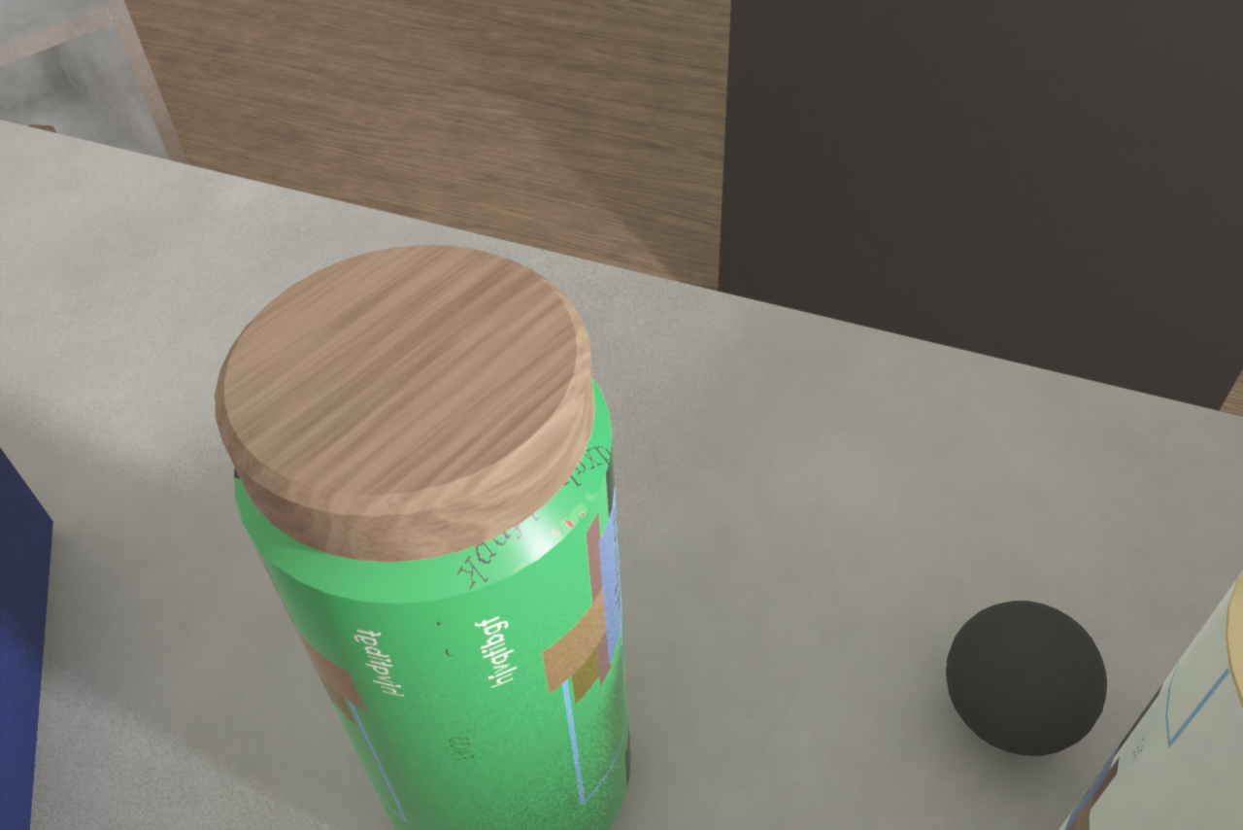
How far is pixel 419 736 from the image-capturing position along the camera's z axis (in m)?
0.19

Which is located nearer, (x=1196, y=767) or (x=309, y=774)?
(x=1196, y=767)

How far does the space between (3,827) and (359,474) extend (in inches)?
6.86

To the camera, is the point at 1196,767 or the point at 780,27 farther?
the point at 780,27

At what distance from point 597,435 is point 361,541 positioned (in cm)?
4.3

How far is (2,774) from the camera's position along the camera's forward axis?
257 mm

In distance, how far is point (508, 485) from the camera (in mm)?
150

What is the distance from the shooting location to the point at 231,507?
333 mm

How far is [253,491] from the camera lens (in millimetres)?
154

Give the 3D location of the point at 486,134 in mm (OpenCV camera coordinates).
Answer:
(-247, -510, 1953)

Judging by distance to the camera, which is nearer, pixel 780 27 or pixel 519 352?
pixel 519 352

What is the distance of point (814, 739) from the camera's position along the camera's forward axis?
276 mm

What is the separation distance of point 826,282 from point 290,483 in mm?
1377

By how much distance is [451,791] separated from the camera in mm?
207

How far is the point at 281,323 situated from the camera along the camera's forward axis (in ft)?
0.55

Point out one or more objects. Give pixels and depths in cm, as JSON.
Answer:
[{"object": "jar", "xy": [442, 531], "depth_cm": 15.0}]

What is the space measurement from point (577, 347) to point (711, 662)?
0.15 metres

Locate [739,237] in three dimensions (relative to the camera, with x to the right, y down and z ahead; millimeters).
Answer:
(162, -244, 1474)
